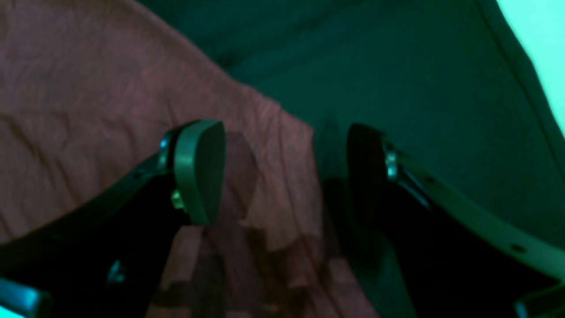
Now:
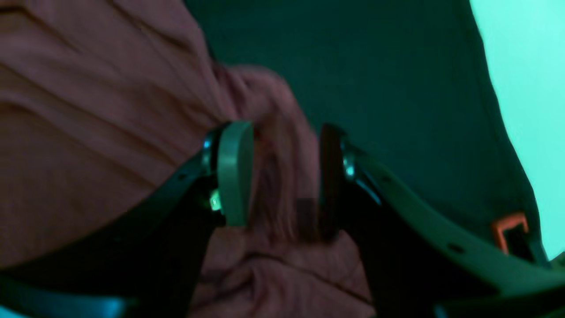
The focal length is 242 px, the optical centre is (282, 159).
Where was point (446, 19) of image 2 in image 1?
[459, 31]
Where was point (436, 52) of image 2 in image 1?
[454, 84]
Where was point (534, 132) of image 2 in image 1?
out of view
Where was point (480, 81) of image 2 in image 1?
[533, 116]
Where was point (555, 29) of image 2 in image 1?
out of view
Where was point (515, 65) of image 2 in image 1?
out of view
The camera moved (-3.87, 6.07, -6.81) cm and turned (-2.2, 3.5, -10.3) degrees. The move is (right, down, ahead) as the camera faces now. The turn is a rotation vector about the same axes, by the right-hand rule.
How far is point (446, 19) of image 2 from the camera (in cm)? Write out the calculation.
In image 1: (459, 31)
Lens distortion: small
Corrected for the turn = (459, 31) rotated by (2.2, -3.5, 10.3) degrees = (460, 57)
Shift in y = 57 - 19 = 38 px
Pixels from centre = 57 - 159 = -102 px
Depth = (focal length * move down - pixels from centre * move ahead) / shift = (242 * 6.07 - (-102) * (-6.81)) / 38 = (1468.94 - 694.62) / 38 = 774.32 / 38 = 20.4 cm
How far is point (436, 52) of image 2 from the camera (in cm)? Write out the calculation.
In image 1: (454, 84)
Lens distortion: small
Corrected for the turn = (454, 84) rotated by (2.2, -3.5, 10.3) degrees = (445, 107)
Shift in y = 107 - 52 = 55 px
Pixels from centre = 107 - 159 = -52 px
Depth = (focal length * move down - pixels from centre * move ahead) / shift = (242 * 6.07 - (-52) * (-6.81)) / 55 = (1468.94 - 354.12) / 55 = 1114.82 / 55 = 20.3 cm
